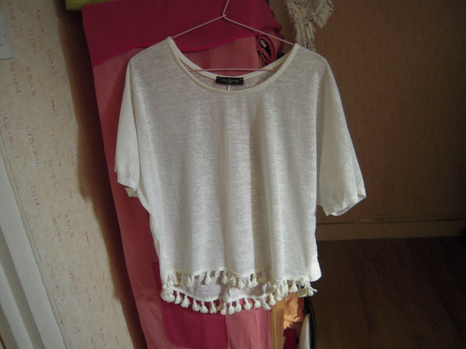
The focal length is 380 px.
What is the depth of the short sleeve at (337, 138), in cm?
90.3
